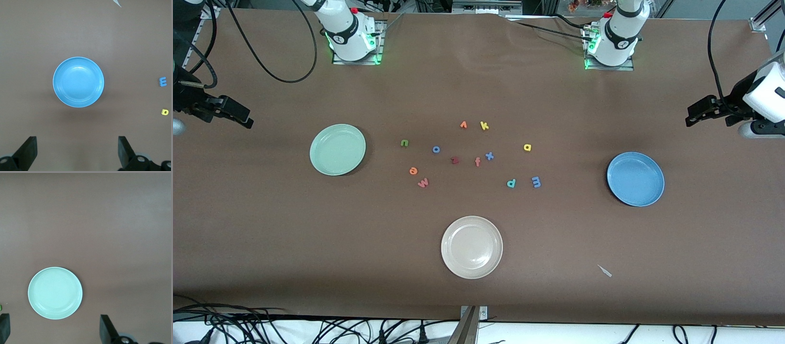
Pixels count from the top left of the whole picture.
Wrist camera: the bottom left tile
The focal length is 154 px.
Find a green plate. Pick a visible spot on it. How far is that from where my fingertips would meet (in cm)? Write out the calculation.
Where the fingertips would meet: pixel (56, 318), depth ≈ 16.4 cm
Green plate: pixel (54, 292), depth ≈ 57.4 cm
Forward = object depth − fingertip depth = 57.4 − 16.4 = 41.0 cm
Right of the fingertips ≈ -3.2 cm
Down from the fingertips ≈ 5.4 cm
Distance = √(forward² + right² + down²) = √(41.0² + (-3.2)² + 5.4²) = 41.5 cm
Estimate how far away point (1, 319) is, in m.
0.13
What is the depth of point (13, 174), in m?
0.52
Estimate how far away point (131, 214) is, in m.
0.54
